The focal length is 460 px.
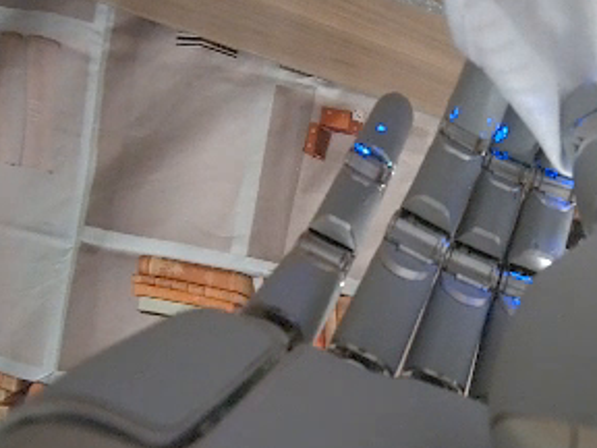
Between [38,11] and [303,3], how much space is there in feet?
1.258

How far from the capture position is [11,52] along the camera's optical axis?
639 mm

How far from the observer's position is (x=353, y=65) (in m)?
0.453

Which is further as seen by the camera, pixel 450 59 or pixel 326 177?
pixel 326 177

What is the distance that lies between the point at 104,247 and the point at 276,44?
298 mm

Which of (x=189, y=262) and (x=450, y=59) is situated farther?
(x=189, y=262)

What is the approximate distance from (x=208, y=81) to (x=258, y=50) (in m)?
0.076

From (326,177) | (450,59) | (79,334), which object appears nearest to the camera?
(450,59)

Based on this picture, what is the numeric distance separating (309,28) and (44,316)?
447 millimetres

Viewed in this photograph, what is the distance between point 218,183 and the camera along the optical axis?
1.935 ft

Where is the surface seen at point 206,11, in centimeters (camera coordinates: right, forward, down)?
(-7.1, 47.6, -17.2)

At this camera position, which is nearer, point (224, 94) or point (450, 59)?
point (450, 59)

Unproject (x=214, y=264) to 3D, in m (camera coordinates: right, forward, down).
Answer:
(-0.088, 0.593, 0.046)

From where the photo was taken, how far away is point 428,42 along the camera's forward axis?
0.334 meters

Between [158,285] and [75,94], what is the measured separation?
0.210 meters

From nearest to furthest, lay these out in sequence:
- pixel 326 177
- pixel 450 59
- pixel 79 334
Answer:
pixel 450 59 → pixel 326 177 → pixel 79 334

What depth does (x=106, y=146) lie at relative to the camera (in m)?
0.619

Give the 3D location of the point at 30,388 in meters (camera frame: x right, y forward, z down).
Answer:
(-0.294, 0.650, 0.182)

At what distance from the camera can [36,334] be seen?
0.645 metres

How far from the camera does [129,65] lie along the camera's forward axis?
2.000ft

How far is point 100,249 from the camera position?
0.624 m

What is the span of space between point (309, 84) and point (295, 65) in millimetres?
34

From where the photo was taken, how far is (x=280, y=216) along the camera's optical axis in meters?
0.573
